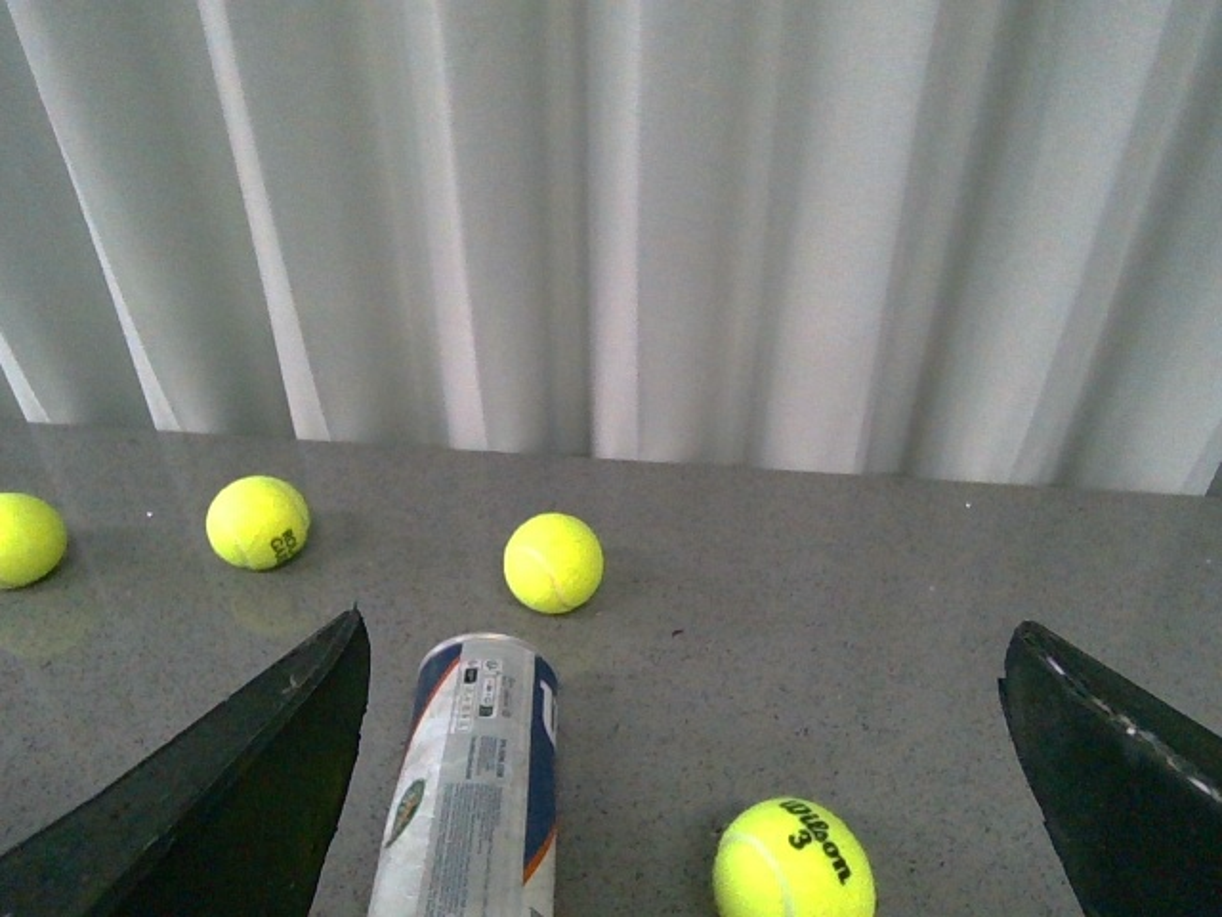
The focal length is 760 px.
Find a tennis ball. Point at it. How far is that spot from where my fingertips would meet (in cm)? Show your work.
Where the fingertips would meet: pixel (671, 638), depth ≈ 10.0 cm
Tennis ball: pixel (795, 860), depth ≈ 30.6 cm
Ahead = object depth - fingertip depth = 30.6 - 10.0 = 20.6 cm
Right of the fingertips ≈ 6.6 cm
Down from the fingertips ≈ 13.7 cm
Distance = √(ahead² + right² + down²) = √(20.6² + 6.6² + 13.7²) = 25.6 cm
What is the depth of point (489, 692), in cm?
37.2
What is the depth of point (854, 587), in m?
0.557
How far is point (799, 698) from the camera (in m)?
0.463
